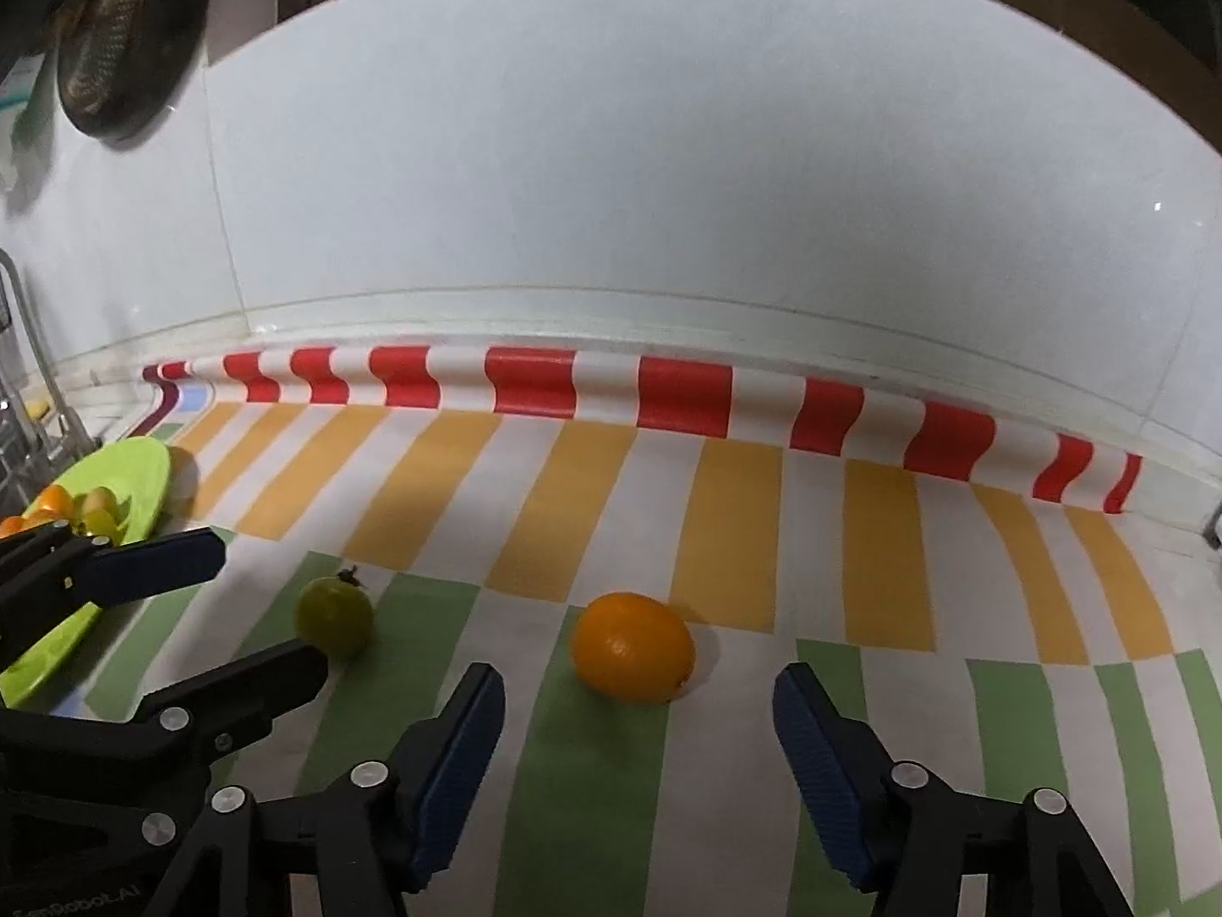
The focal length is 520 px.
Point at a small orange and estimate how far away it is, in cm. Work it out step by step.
Pixel: (632, 649)
Opposite edges: (575, 629), (692, 668)
Span in the image = √((692 - 575)² + (668 - 629)²) = 123 px
Real span ≈ 3.5 cm
Depth = focal length × real span / span in the image = 520 × 3.5 / 123 = 14.8 cm
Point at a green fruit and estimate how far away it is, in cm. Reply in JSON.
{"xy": [332, 614], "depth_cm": 14.5}
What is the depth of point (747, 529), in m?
0.20
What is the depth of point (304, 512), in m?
0.21
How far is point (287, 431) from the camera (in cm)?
25.5
